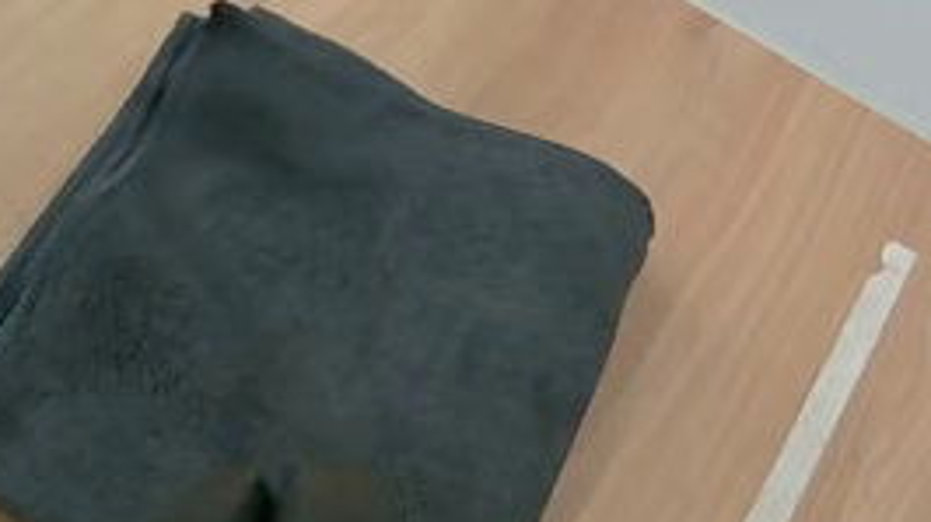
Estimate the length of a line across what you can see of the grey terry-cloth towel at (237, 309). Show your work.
Physical span ≈ 17.9 cm
Edges: (39, 220), (563, 456)
Span in pixels = sqrt((563 - 39)^2 + (456 - 220)^2) = 575 px
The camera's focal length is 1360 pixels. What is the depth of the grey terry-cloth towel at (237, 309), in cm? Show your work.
Depth = focal length * physical span / span in pixels = 1360 * 17.9 / 575 = 42.3 cm
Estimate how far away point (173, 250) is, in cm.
43.0
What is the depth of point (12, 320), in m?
0.407
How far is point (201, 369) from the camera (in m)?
0.404
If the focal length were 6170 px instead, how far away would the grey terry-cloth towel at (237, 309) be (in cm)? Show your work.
Depth = focal length * physical span / span in pixels = 6170 * 17.9 / 575 = 192.1 cm
